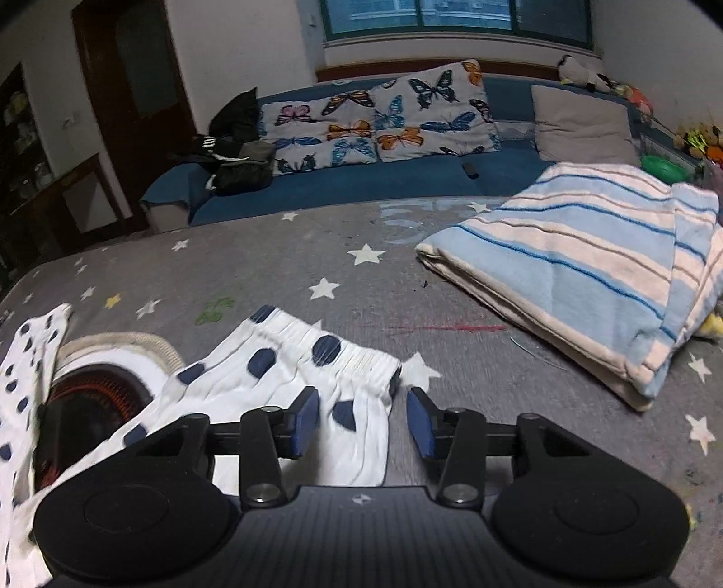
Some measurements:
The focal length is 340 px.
Query: Pixel (x=250, y=109) or pixel (x=361, y=466), which one's closer?
Result: pixel (x=361, y=466)
Query: Which is the far one, pixel (x=473, y=111) or pixel (x=387, y=203)?
Result: pixel (x=473, y=111)
Query: Could you tell me how far apart pixel (x=205, y=400) and pixel (x=250, y=109) really are? Round it.
Result: 1.8 meters
Query: checking depth order, pixel (x=387, y=134) or pixel (x=205, y=400) nearer the camera?
Result: pixel (x=205, y=400)
Query: What's the distance from my viewpoint to pixel (x=585, y=153)? Round it.
Result: 1.2 meters
